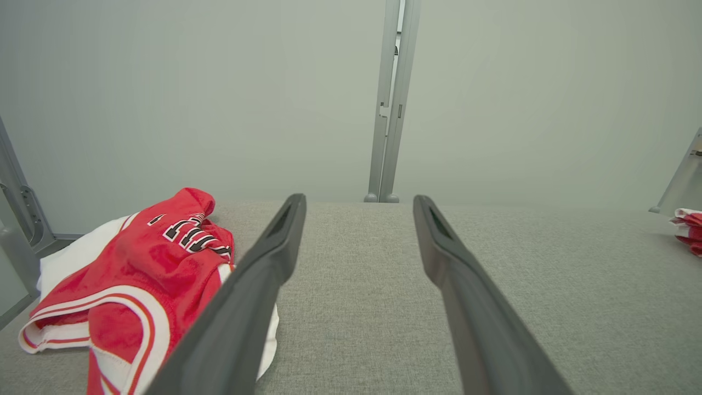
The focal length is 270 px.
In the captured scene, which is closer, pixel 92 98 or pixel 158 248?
pixel 158 248

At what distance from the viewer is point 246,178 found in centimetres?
75.6

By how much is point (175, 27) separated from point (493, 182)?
0.924 meters

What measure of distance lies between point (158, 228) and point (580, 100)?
3.219 ft

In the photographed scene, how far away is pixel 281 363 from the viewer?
8.32 inches

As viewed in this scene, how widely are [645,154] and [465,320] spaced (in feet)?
3.820

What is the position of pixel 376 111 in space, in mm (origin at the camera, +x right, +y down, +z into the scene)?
(68, -204, 701)

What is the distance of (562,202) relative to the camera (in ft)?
2.790

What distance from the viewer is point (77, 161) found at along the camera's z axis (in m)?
0.704

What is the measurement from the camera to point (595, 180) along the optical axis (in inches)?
32.45

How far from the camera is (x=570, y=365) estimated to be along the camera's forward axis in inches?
8.68

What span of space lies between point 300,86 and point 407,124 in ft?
0.964

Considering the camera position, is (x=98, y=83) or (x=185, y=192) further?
(x=98, y=83)

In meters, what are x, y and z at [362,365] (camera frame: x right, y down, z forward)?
(0.010, 0.143, 0.214)

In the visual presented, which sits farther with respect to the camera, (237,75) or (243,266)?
(237,75)

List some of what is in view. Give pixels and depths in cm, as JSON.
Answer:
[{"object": "garment", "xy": [143, 263], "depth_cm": 22.7}]

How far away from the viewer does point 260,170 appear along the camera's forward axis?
74.9cm

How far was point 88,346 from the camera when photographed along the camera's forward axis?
21.2cm
